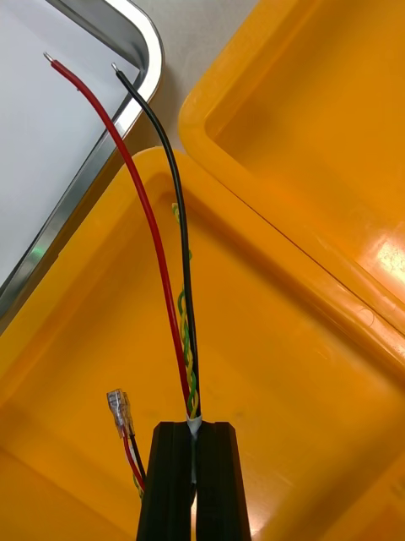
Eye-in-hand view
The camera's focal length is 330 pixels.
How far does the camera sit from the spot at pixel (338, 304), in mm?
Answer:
That's 205 mm.
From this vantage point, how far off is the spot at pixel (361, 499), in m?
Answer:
That's 0.296 m.
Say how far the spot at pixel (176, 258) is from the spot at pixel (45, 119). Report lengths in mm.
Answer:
They're about 145 mm apart.
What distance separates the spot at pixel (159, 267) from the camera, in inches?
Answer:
Around 10.5 in.
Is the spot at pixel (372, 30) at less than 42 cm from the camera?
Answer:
yep
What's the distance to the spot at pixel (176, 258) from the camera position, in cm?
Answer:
It's roughly 26.5 cm from the lens.
